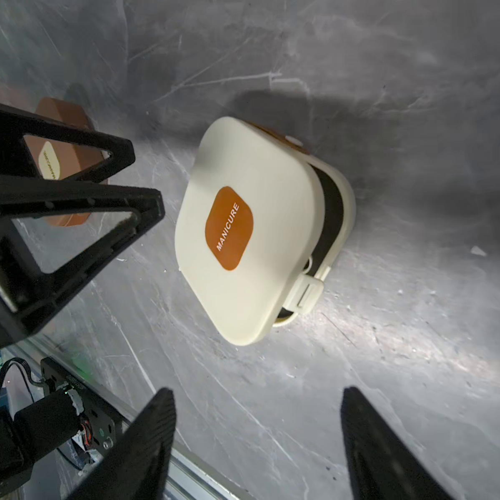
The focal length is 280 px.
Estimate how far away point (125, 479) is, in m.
0.071
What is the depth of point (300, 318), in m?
0.194
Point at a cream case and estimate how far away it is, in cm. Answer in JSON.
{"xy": [253, 233], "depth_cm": 14.3}
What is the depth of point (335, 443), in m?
0.194
